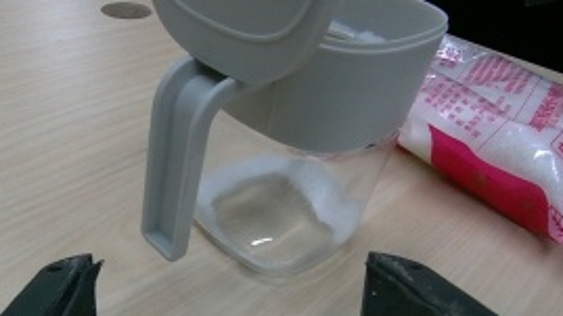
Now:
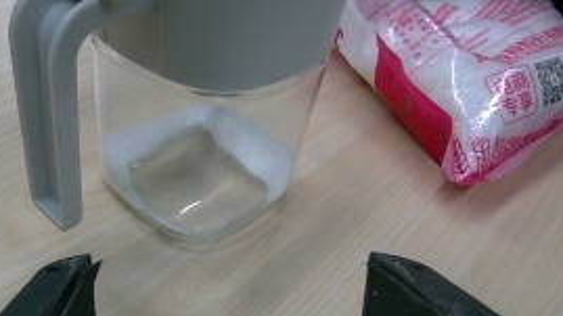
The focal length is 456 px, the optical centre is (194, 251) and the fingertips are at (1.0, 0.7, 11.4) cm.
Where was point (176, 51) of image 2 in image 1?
[285, 118]
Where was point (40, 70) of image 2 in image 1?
[173, 128]
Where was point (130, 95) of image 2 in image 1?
[227, 145]
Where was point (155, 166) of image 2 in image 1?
[235, 204]
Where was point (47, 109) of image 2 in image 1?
[175, 162]
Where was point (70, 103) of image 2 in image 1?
[199, 159]
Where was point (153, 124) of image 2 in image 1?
[237, 168]
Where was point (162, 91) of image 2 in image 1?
[259, 145]
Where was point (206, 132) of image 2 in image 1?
[282, 179]
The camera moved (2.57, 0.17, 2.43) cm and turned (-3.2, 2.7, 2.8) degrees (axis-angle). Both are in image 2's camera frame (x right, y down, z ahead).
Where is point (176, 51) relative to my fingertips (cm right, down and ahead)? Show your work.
Same point in image 1: (285, 118)
Lens distortion: small
With the camera's turn undone = (285, 118) rotated by (3.2, -2.7, -2.8) degrees = (257, 87)
Parallax in x = 257 - 176 = 81 px
Pixels from centre = 257 - 194 = 63 px
Depth = (focal length × move right - pixels from centre × move ahead) / parallax = (456 × 2.57 - 63 × 2.43) / 81 = (1171.92 - 153.09) / 81 = 1018.83 / 81 = 12.6 cm
Right of the camera = (x - centre x) × depth / focal length = (176 - 194) × 12.6 / 456 = -0.5 cm
Down from the camera = (y - centre y) × depth / focal length = (51 - 251) × 12.6 / 456 = -5.5 cm
From the fingertips = (right, down, depth) - fingertips = (-0.5, -5.5, 12.6) - (1.0, 0.7, 11.4) = (-1.5, -6.2, 1.2) cm
Between the fingers? no
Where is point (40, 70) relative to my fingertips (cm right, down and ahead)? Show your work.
Same point in image 1: (173, 128)
Lens distortion: small
With the camera's turn undone = (173, 128) rotated by (3.2, -2.7, -2.8) degrees = (144, 101)
Parallax in x = 144 - 40 = 104 px
Pixels from centre = 144 - 194 = -50 px
Depth = (focal length × move right - pixels from centre × move ahead) / parallax = (456 × 2.57 - (-50) × 2.43) / 104 = (1171.92 - (-121.5)) / 104 = 1293.42 / 104 = 12.4 cm
Right of the camera = (x - centre x) × depth / focal length = (40 - 194) × 12.4 / 456 = -4.2 cm
Down from the camera = (y - centre y) × depth / focal length = (70 - 251) × 12.4 / 456 = -4.9 cm
From the fingertips = (right, down, depth) - fingertips = (-4.2, -4.9, 12.4) - (1.0, 0.7, 11.4) = (-5.2, -5.6, 1.0) cm
Between the fingers? no
